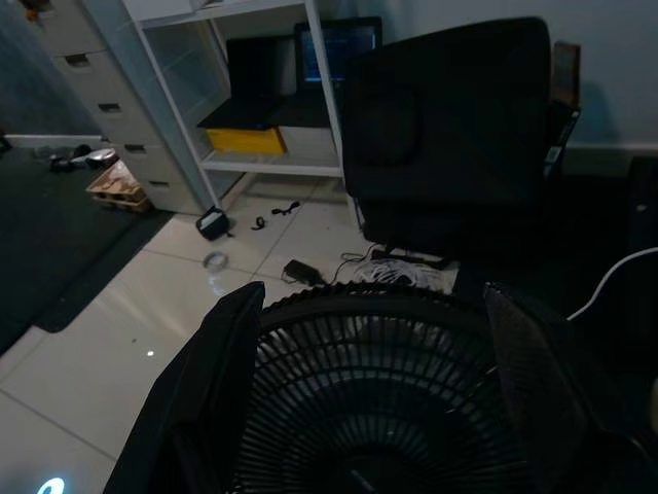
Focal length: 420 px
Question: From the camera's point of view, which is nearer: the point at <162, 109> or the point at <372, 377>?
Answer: The point at <372, 377> is closer.

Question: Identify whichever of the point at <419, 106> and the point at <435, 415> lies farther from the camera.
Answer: Probably the point at <419, 106>.

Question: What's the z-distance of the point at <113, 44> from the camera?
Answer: Roughly 109.0 centimetres from the viewpoint.

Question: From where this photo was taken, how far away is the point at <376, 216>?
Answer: Maybe 107.7 centimetres.

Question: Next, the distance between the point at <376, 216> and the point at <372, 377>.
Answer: 80.0 centimetres

